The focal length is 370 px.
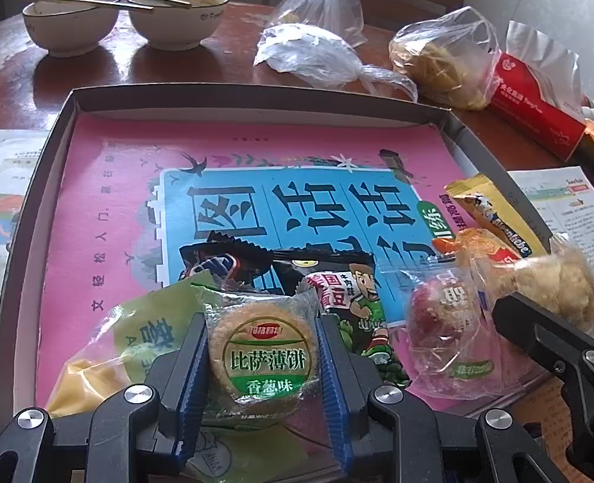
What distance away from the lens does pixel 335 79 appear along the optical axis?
0.317 meters

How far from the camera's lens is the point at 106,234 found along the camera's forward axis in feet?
0.534

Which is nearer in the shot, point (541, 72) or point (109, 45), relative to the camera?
point (109, 45)

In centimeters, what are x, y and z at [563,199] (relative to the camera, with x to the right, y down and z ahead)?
(30.4, -4.4, 33.5)

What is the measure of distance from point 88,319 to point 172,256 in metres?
0.050

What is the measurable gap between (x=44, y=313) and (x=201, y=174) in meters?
0.118

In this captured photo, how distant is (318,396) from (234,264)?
0.068 metres

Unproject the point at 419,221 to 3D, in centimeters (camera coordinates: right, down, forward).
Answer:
(7.9, -1.3, 22.8)

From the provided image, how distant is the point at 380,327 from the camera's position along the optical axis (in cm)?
14.5

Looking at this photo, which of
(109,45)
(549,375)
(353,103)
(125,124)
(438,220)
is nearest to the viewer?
(549,375)

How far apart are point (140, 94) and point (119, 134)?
1.19 inches

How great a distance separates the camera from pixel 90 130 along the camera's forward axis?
0.644ft

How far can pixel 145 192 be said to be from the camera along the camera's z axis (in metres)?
0.187

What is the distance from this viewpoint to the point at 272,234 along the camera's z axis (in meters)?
0.190

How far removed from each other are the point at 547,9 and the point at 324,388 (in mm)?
1165

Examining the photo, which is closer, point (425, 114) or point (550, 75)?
point (425, 114)

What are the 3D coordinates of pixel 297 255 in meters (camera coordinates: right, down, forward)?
(0.000, 0.006, 0.166)

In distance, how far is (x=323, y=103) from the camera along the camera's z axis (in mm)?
260

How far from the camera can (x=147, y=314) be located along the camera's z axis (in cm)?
11.7

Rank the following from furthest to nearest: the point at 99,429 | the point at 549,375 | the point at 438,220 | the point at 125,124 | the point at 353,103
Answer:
the point at 353,103 → the point at 438,220 → the point at 125,124 → the point at 549,375 → the point at 99,429

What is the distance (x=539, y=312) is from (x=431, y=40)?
1.284 ft

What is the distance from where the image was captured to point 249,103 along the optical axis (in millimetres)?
242

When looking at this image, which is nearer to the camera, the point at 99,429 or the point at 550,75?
the point at 99,429
